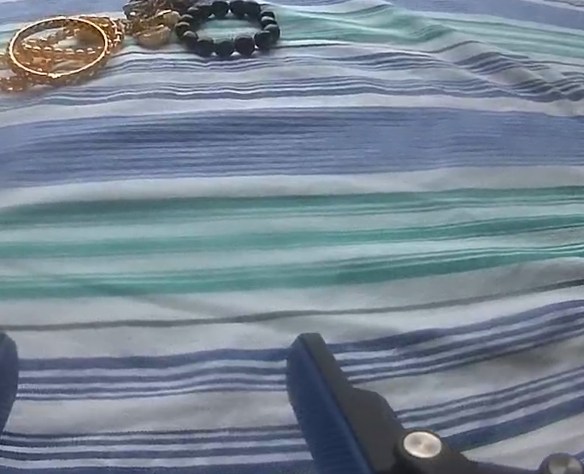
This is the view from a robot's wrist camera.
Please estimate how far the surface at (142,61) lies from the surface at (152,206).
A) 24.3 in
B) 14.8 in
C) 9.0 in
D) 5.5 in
D
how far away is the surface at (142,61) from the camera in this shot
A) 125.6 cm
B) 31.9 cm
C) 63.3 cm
B
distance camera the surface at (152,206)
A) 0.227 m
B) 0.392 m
A
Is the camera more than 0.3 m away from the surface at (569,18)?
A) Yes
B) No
A
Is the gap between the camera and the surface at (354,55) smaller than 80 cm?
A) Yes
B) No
A
